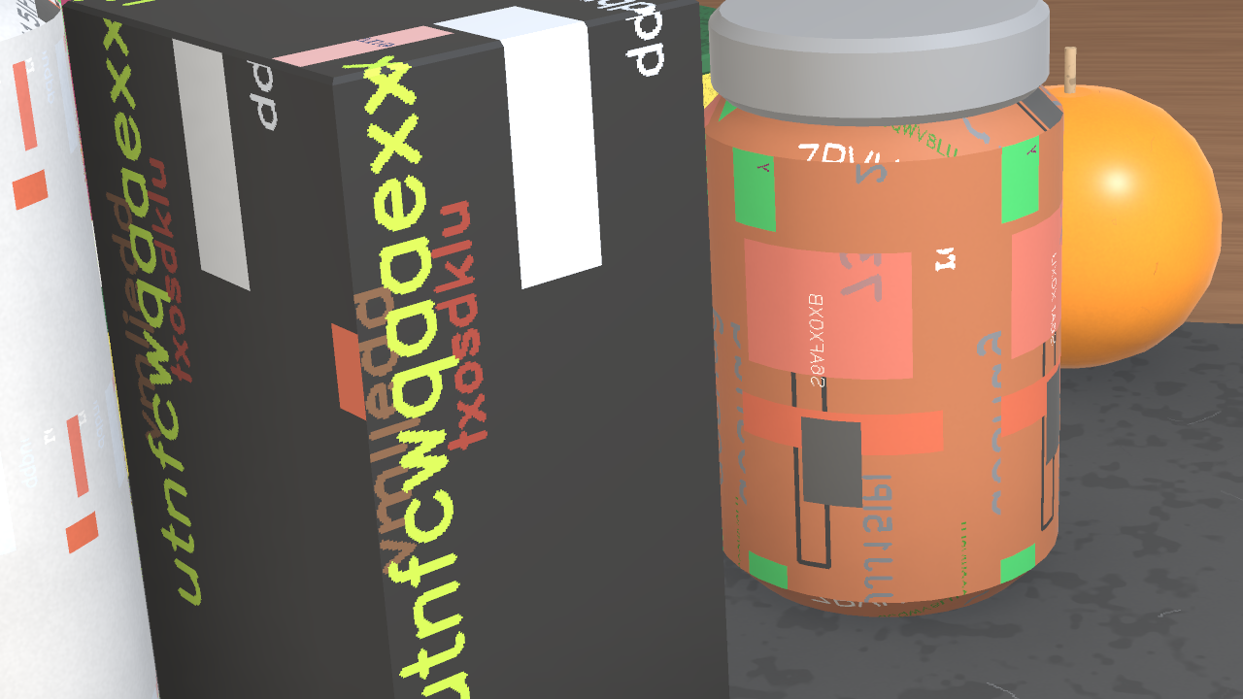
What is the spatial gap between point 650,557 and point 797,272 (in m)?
0.07

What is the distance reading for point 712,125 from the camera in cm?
40.5

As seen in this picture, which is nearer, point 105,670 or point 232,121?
point 232,121

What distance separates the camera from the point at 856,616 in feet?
1.37

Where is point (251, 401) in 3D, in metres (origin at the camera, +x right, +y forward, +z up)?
(-0.055, 0.340, -0.008)

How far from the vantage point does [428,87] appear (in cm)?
30.7

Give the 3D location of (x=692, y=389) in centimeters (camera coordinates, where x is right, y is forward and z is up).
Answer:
(1.1, 35.1, -0.6)

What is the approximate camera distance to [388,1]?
342 mm

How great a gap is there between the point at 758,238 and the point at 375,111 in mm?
111

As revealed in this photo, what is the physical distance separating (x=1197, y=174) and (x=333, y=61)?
0.847ft

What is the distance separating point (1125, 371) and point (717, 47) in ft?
0.56

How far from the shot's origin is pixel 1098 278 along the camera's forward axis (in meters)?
0.49

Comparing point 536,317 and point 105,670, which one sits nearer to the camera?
point 536,317

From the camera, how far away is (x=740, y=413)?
41.4cm

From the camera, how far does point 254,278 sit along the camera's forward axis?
0.33 m

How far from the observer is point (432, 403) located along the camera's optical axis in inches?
12.60

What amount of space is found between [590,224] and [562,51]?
0.03 metres

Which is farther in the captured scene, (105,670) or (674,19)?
(105,670)

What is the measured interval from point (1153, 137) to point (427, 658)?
0.24m

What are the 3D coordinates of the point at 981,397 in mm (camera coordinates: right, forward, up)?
(63, 400, -8)

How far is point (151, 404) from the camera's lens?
1.212 feet
